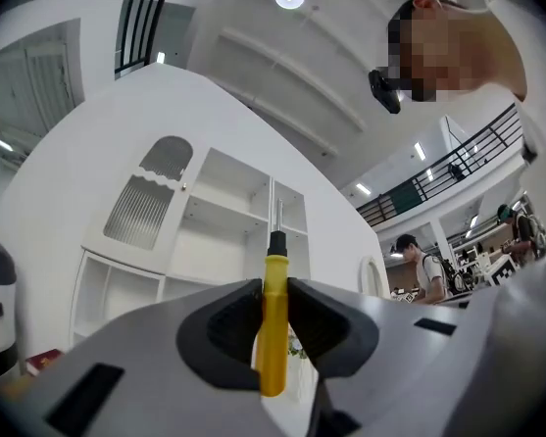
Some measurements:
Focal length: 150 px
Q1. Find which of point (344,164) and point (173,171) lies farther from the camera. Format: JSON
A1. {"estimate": "point (344,164)"}

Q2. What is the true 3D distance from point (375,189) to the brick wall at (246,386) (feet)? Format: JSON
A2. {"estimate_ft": null}

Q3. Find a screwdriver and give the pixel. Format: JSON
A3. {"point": [273, 327]}

